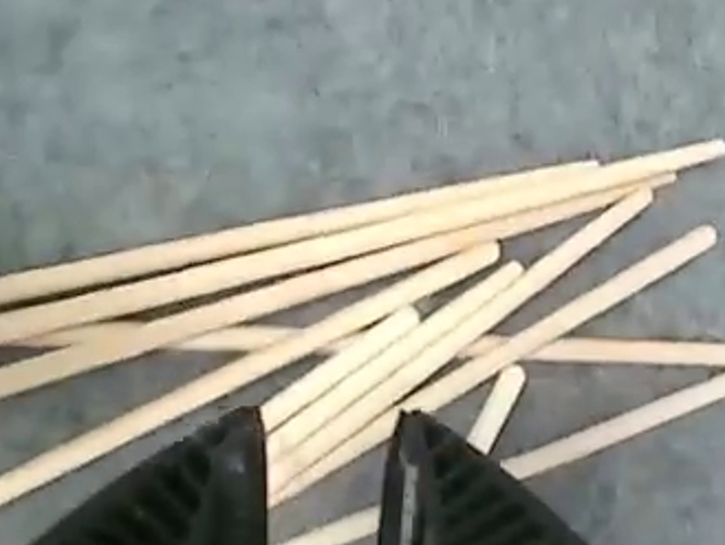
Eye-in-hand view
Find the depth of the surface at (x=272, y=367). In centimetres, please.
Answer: Close to 21.4 centimetres.
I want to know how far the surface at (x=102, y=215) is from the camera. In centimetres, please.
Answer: Its depth is about 21.0 centimetres.
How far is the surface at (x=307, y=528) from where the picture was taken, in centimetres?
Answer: Somewhere near 22.4 centimetres.
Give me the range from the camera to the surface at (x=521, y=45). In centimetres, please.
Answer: Roughly 23.7 centimetres from the viewpoint.
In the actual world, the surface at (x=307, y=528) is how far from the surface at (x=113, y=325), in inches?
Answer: 2.5 inches
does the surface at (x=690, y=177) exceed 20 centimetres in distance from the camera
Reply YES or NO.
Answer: YES
